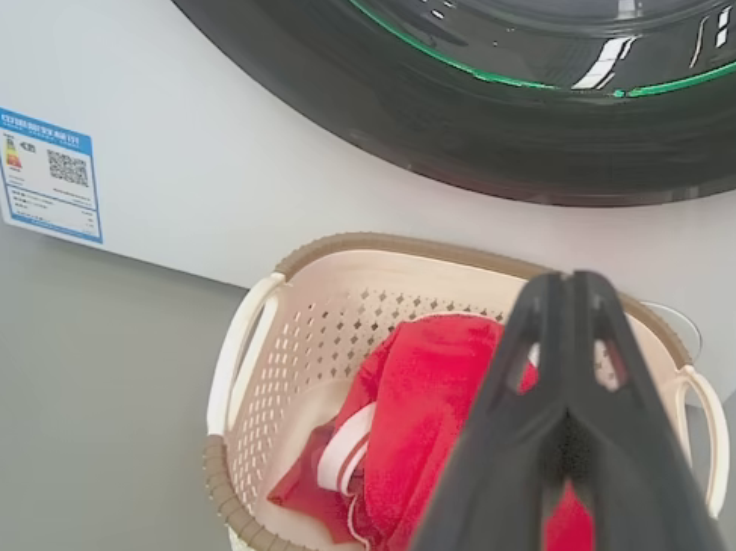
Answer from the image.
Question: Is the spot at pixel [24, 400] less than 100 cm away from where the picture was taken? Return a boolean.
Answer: true

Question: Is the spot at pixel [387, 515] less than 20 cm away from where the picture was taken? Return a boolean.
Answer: false

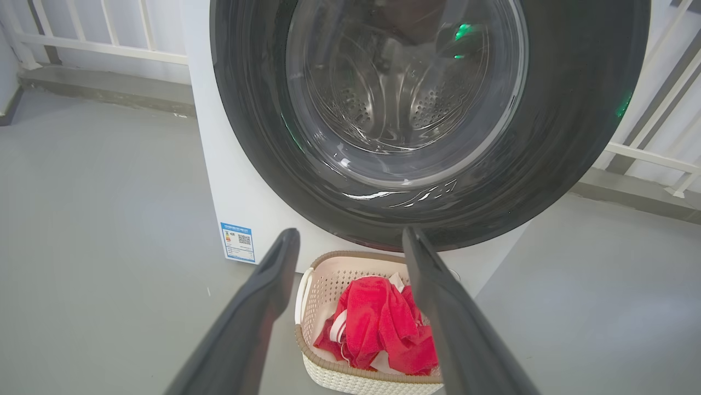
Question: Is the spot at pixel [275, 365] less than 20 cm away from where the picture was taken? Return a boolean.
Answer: false

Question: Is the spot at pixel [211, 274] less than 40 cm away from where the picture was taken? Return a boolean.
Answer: false

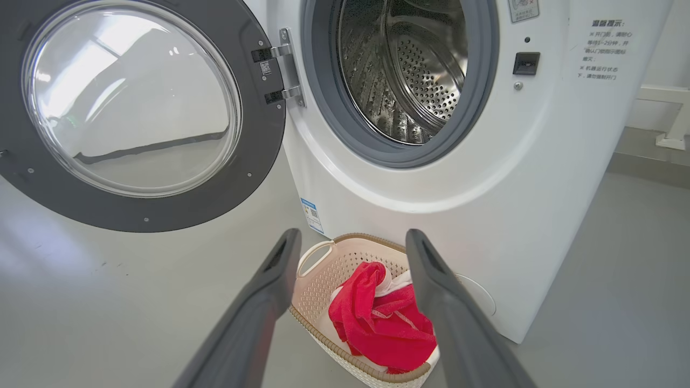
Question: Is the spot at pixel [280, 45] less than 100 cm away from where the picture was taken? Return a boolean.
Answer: true

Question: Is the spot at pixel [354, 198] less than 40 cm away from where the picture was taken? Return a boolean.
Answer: false

